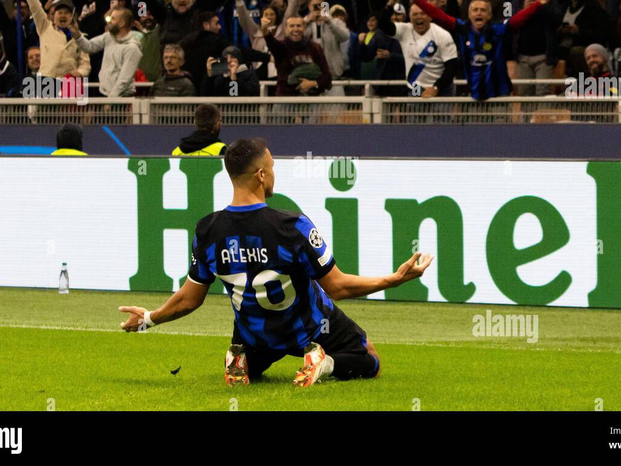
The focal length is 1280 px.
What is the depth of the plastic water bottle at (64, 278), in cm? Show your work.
Endpoints: (63, 262), (63, 293)
Actual size ≈ 31.6 cm
Size in the image = 293 − 262 = 31 px
Depth = focal length × actual size / size in the image = 1280 × 31.6 / 31 = 1304.8 cm
